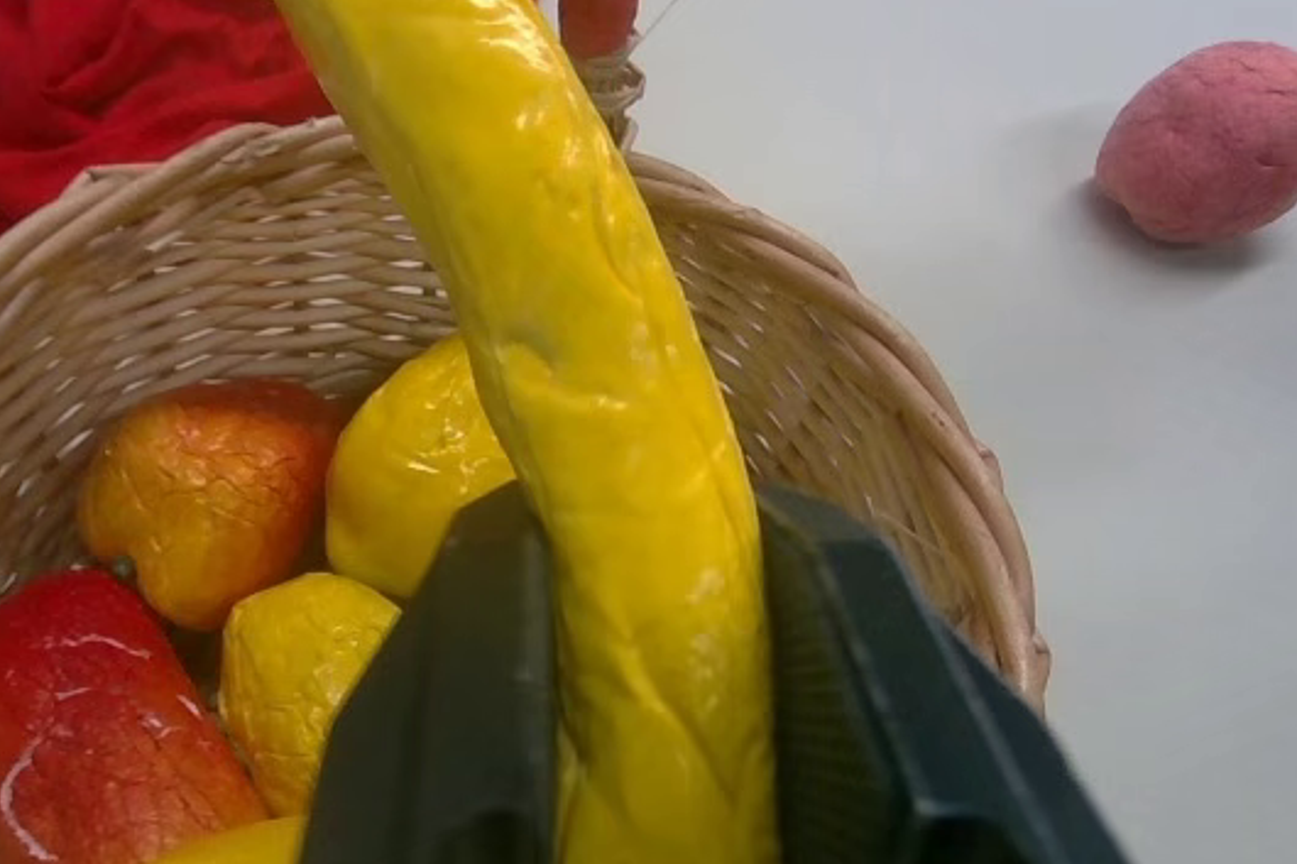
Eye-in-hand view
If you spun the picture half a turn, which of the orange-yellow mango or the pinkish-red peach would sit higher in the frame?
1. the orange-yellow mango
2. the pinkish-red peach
1
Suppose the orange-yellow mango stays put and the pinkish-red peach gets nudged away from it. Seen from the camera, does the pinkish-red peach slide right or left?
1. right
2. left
1
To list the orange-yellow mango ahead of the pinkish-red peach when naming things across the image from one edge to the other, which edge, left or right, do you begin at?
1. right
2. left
2
